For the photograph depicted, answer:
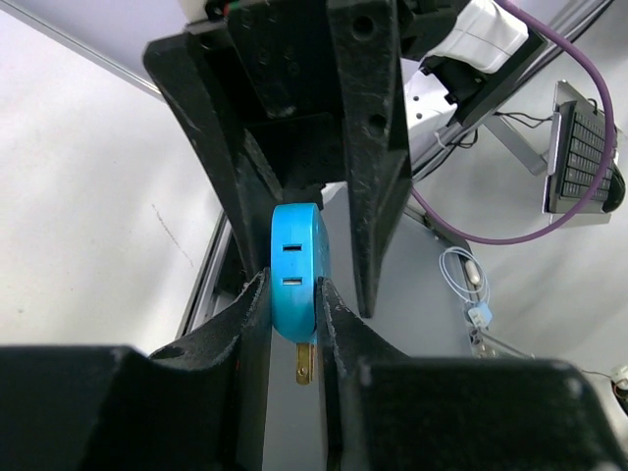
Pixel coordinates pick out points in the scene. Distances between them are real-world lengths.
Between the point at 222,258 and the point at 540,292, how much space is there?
0.982m

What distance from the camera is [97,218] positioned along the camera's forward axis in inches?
17.08

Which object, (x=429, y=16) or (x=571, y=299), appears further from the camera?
(x=571, y=299)

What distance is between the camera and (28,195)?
403 mm

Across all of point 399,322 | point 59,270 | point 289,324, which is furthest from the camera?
point 399,322

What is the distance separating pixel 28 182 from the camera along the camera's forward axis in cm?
41.1

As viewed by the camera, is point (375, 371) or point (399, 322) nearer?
point (375, 371)

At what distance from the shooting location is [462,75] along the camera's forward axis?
1.443 ft

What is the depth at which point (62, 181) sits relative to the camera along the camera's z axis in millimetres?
435

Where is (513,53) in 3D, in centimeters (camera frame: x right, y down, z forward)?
(21.1, -19.4, 39.9)

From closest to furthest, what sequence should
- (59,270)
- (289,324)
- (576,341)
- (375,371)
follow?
(375,371) → (289,324) → (59,270) → (576,341)

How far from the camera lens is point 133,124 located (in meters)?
0.549

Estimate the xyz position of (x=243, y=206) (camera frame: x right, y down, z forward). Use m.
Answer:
(-0.029, -0.013, 0.161)

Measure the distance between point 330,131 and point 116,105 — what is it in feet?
1.619

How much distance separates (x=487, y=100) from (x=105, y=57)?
58.7 cm

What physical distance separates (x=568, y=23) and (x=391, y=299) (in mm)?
493

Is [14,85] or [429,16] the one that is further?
[14,85]

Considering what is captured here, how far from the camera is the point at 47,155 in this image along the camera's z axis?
44.3 cm

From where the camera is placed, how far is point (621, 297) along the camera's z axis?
42.06 inches

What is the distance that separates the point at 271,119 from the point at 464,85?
1.157 ft

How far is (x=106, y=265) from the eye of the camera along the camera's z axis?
40.9 centimetres

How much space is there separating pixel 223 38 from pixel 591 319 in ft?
4.467

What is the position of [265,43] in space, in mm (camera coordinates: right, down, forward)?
(-18, -73, 144)
